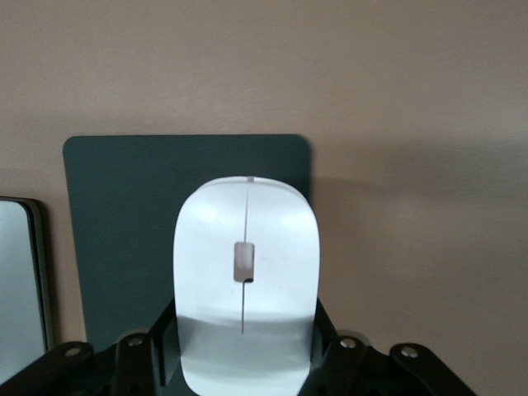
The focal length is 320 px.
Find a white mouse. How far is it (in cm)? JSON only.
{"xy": [246, 235], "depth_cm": 11.9}
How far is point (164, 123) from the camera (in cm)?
19.3
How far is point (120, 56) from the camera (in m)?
0.190
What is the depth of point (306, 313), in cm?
12.6
